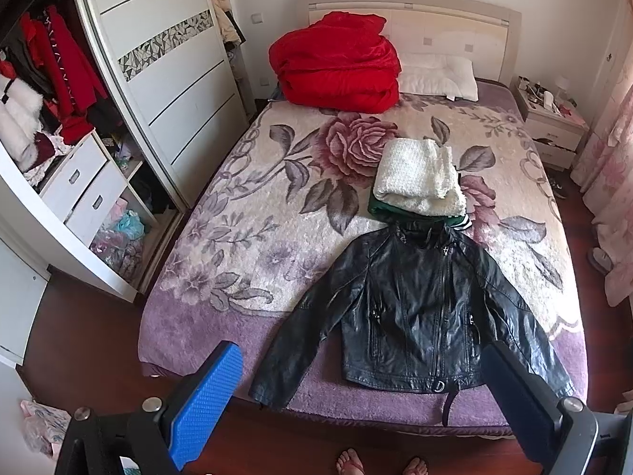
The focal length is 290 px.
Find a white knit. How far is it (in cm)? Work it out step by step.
Pixel: (418, 175)
Opposite edges: (378, 166), (460, 187)
Size in pixels = sqrt((460 - 378)**2 + (187 - 166)**2) = 85 px
Physical size ~ 15.2 cm
Depth = focal length * physical size / size in pixels = 290 * 15.2 / 85 = 51.9 cm
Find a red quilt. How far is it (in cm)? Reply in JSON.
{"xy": [339, 64], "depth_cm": 65.2}
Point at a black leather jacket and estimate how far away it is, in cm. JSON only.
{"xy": [413, 310], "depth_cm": 44.7}
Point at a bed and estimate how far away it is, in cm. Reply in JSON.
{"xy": [245, 230], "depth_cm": 54.7}
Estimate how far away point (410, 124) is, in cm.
72.3
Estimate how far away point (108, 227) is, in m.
0.59
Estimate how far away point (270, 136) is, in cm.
70.7
